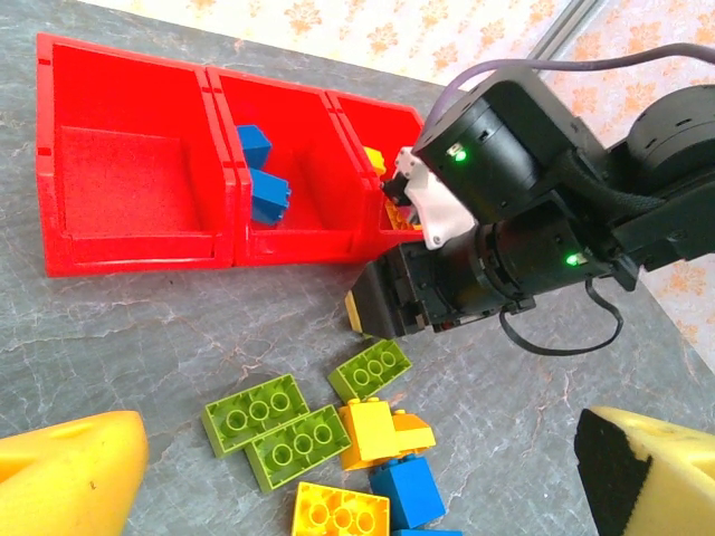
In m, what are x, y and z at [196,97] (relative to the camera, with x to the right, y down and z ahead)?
(-0.132, -0.145, 0.369)

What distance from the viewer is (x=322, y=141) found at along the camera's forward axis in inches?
16.94

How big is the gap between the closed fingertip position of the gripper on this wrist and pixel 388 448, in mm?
228

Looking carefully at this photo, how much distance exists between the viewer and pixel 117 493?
0.087 meters

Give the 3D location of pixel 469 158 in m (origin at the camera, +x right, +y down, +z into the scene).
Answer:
(0.060, -0.057, 0.224)

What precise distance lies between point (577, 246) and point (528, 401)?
0.842 feet

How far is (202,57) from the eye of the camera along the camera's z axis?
0.526 m

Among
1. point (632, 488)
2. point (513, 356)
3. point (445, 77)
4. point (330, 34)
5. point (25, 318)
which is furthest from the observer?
point (445, 77)

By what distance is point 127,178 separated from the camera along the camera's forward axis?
374 millimetres

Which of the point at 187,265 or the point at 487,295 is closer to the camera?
the point at 487,295

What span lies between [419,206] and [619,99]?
0.648 m

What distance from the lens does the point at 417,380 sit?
38.6 centimetres

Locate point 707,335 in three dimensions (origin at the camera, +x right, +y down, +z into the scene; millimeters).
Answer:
(533, 100, 653)

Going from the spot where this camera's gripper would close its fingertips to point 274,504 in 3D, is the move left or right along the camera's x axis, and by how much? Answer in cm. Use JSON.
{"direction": "left", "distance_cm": 5.1}

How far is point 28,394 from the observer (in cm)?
25.7

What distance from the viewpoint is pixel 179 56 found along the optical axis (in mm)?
506

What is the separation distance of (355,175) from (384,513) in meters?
0.263

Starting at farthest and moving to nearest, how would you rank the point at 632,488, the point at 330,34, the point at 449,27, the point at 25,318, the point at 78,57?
1. the point at 449,27
2. the point at 330,34
3. the point at 78,57
4. the point at 25,318
5. the point at 632,488

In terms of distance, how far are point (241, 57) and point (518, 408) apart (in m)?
0.527

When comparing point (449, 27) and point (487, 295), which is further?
point (449, 27)

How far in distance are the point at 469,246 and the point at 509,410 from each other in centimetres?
21.0

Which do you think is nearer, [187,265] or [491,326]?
[187,265]

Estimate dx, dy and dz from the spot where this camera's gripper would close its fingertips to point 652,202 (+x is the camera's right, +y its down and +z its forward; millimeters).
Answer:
(132, -64, 98)

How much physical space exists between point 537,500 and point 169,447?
300mm

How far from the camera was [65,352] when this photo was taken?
0.912 feet

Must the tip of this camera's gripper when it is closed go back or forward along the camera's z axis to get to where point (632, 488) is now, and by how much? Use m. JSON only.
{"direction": "back", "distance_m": 0.020}

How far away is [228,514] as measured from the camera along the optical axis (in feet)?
0.872
